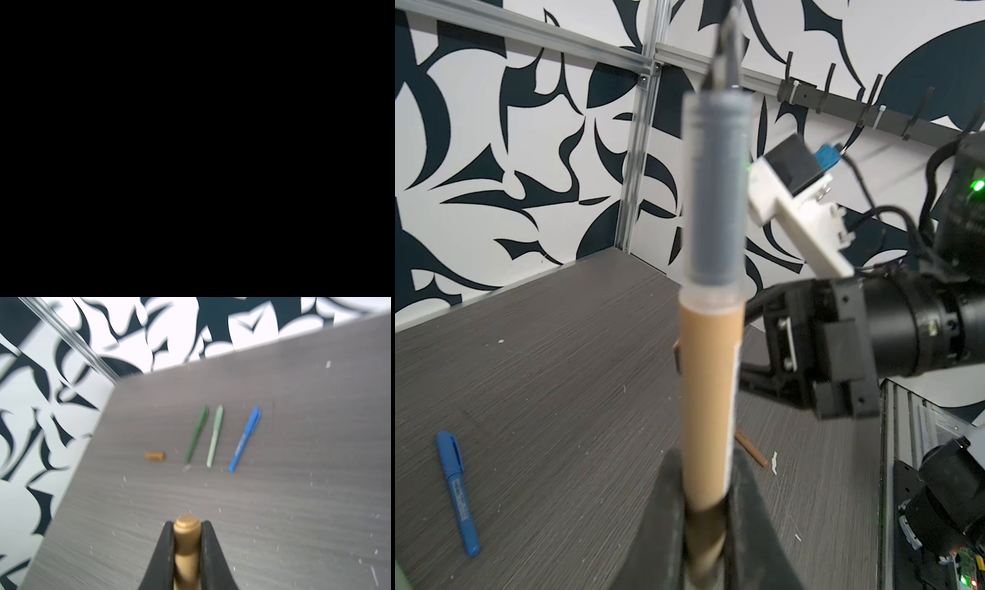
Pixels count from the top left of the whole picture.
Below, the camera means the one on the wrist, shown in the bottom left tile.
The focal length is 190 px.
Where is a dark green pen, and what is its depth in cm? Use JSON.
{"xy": [197, 433], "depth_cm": 45.7}
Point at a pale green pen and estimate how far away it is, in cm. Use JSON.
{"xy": [214, 436], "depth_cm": 42.5}
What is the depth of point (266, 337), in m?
0.53
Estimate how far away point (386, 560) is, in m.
0.23
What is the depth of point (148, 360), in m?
0.71
